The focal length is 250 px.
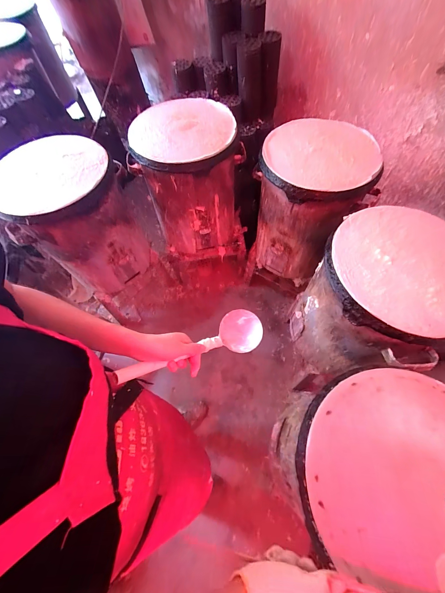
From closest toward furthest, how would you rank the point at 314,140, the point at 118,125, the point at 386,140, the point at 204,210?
the point at 314,140 < the point at 204,210 < the point at 386,140 < the point at 118,125

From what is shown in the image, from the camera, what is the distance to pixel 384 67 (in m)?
1.014

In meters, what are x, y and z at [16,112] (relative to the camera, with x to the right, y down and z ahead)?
(-0.975, -0.873, 1.189)

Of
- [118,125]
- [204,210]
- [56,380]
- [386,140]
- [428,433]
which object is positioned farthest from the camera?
[118,125]

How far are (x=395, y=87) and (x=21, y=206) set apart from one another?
1446 mm

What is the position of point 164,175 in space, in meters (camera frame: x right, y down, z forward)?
(-0.195, -0.407, 0.844)

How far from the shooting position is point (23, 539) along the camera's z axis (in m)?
0.172

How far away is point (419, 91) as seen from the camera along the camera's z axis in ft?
3.127

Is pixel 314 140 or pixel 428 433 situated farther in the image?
pixel 314 140

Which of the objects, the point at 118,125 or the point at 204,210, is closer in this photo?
the point at 204,210

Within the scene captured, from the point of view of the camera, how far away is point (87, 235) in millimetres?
861

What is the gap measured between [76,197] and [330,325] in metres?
0.851

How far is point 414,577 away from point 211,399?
0.977 metres

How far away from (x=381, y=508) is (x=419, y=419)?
0.168 meters

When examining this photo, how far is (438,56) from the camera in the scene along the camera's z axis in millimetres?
879

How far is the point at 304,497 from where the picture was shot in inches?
17.31

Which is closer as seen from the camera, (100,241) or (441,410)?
(441,410)

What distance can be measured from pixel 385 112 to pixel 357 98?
0.489ft

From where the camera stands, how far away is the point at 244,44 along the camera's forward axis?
0.978 m

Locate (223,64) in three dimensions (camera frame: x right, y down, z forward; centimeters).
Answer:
(0.6, -98.2, 105.0)

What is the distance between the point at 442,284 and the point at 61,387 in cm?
91.9

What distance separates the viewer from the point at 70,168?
31.68 inches

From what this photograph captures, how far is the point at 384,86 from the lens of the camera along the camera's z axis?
1.037 metres
